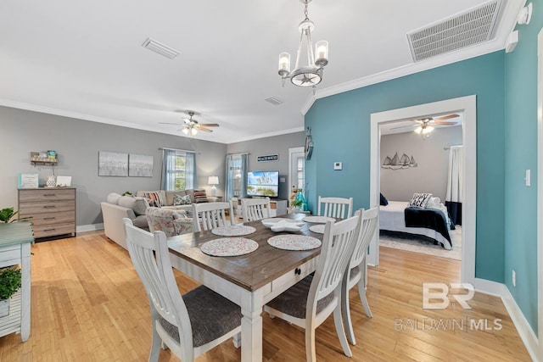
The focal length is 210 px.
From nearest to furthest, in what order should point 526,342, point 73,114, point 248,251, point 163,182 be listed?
point 248,251
point 526,342
point 73,114
point 163,182

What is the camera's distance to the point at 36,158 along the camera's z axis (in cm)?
414

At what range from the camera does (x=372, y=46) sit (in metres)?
2.28

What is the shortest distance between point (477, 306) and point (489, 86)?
7.26 ft

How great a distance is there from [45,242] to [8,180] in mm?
1378

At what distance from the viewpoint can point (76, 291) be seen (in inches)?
89.5

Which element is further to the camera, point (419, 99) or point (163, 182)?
point (163, 182)

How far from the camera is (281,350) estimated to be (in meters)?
1.48

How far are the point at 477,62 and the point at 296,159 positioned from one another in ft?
13.5

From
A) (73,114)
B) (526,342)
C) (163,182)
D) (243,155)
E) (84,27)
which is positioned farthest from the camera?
(243,155)

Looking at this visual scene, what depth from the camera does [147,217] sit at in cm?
321

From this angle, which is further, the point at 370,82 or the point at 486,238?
the point at 370,82

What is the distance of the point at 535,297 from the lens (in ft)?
4.63

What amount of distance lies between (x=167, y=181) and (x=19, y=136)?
290cm

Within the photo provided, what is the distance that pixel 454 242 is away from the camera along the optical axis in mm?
4000

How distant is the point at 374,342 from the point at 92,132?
630cm

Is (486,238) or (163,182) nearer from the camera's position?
(486,238)

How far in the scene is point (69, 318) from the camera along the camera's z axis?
184cm

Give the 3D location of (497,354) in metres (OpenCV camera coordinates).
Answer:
(1.54, 1.19, 1.46)

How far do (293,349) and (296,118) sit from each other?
4.38 meters

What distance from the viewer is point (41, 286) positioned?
2.35 m

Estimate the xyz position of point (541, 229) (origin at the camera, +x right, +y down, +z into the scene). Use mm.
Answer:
(1680, 301, 1336)

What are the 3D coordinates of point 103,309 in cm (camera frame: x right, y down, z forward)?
(-153, 118, 196)
